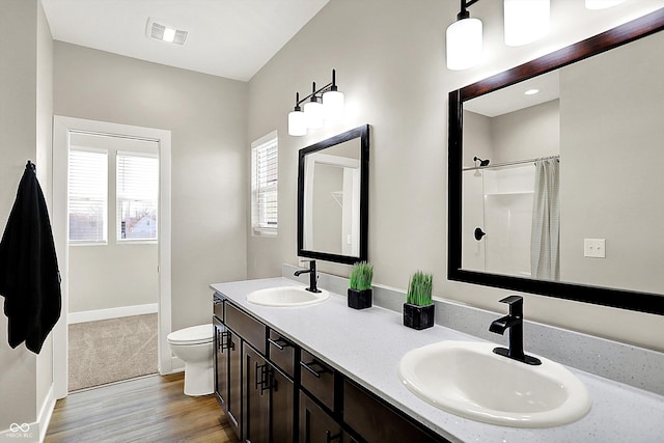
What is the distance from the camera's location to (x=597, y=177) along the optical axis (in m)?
1.07

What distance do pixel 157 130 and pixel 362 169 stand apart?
7.22 ft

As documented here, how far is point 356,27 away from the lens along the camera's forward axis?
210 cm

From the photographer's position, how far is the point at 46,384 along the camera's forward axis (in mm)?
2498

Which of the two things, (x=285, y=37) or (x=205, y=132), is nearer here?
(x=285, y=37)

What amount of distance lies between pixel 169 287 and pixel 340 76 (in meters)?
2.40

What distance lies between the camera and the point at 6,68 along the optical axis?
2129mm

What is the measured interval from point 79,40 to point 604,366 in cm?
383

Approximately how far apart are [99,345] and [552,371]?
4350mm

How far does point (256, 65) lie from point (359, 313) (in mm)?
2623

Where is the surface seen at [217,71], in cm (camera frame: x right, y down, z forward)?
(-111, -146, 343)

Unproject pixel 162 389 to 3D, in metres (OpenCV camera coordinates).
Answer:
(-1.39, 1.38, 2.89)

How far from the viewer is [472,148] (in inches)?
57.1

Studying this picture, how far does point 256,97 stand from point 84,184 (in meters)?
2.94

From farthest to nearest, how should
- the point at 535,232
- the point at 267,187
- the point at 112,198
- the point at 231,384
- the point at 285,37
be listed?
the point at 112,198 > the point at 267,187 > the point at 285,37 > the point at 231,384 > the point at 535,232

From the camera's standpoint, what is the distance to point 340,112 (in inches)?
85.7

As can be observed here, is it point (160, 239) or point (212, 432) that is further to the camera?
point (160, 239)

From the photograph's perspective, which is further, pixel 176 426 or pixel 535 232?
pixel 176 426

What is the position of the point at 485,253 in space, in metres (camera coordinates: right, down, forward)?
(0.61, 0.13, 1.40)

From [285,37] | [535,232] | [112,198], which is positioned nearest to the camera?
[535,232]

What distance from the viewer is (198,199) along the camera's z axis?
343cm

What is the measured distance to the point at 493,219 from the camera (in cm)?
138

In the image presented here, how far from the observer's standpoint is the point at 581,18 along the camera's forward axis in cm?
112
